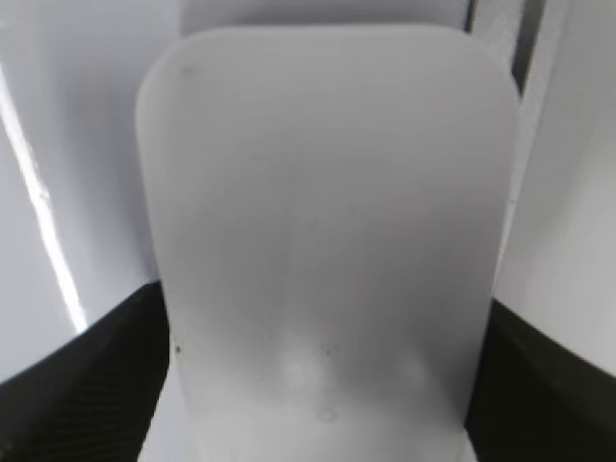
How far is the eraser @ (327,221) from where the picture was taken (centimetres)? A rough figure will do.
It's about 9 centimetres away.

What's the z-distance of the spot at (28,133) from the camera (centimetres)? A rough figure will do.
The depth is 11 centimetres.

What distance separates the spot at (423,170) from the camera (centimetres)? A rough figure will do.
Approximately 8 centimetres.

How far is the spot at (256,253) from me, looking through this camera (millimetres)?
Its depth is about 90 millimetres.

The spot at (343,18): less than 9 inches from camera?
Yes

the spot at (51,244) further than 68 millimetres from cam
Yes

